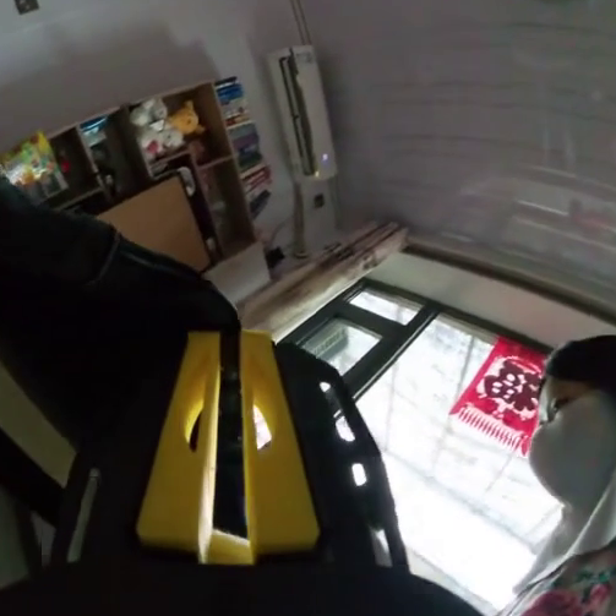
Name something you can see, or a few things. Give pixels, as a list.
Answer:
- blue jeans (53,283)
- wall air conditioner (304,114)

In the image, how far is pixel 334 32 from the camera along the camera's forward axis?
1.769 meters

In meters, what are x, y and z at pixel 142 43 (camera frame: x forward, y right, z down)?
(1.417, -0.825, -1.482)

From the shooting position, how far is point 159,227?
68.67 inches

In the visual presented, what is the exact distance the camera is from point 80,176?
4.623 feet

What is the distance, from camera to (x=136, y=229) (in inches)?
64.55

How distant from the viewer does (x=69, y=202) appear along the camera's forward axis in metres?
1.352

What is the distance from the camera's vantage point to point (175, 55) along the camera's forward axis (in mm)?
1558

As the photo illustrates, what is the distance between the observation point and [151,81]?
1.548 metres

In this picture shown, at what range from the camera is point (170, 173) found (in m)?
1.739
